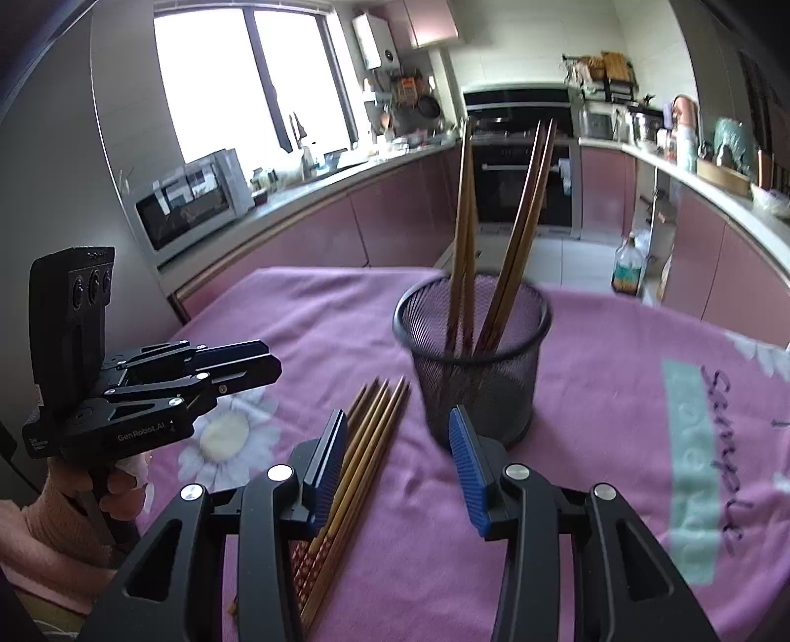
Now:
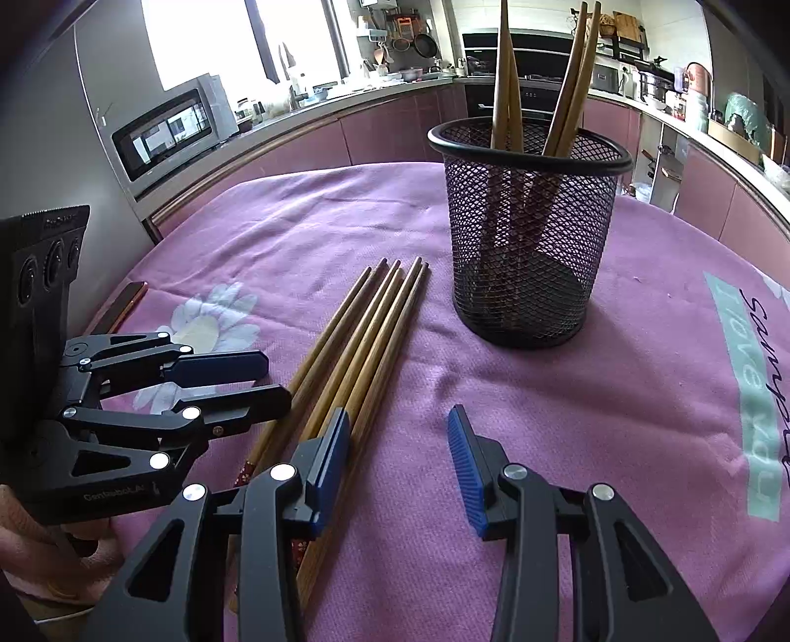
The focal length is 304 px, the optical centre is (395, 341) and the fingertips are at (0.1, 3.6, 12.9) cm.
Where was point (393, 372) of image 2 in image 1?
[376, 474]
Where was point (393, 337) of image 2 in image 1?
[379, 446]
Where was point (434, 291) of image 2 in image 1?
[411, 408]
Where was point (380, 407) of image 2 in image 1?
[365, 500]
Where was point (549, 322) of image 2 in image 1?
[497, 433]
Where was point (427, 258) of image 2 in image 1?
[410, 377]
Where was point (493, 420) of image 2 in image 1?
[442, 511]
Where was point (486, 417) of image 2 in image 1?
[437, 509]
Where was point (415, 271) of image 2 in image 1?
[399, 391]
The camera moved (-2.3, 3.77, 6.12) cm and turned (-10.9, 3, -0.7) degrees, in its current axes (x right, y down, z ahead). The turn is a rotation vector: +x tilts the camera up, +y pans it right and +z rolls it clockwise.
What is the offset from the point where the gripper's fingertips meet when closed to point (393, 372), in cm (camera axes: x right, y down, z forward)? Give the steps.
Match in image 1: (376, 474)
Lens distortion: too large to triangulate
Depth by eye ≈ 14.7 cm
Right of the camera = (x - centre x) · depth / focal length = (393 - 395) · 14.7 / 304 = -0.1 cm
Down from the camera = (y - centre y) · depth / focal length = (372 - 341) · 14.7 / 304 = 1.5 cm
From the fingertips = (right, down, depth) - fingertips = (-0.1, 1.5, 14.7) - (0.1, 3.6, 12.9) = (-0.2, -2.1, 1.8) cm
Between the fingers? no
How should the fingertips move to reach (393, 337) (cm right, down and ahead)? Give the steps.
Match in image 1: (379, 446)
Lens distortion: too large to triangulate
Depth by eye ≈ 15.6 cm
Right of the camera = (x - centre x) · depth / focal length = (393 - 395) · 15.6 / 304 = -0.1 cm
Down from the camera = (y - centre y) · depth / focal length = (337 - 341) · 15.6 / 304 = -0.2 cm
From the fingertips = (right, down, depth) - fingertips = (-0.1, -0.2, 15.6) - (0.1, 3.6, 12.9) = (-0.2, -3.8, 2.7) cm
Between the fingers? no
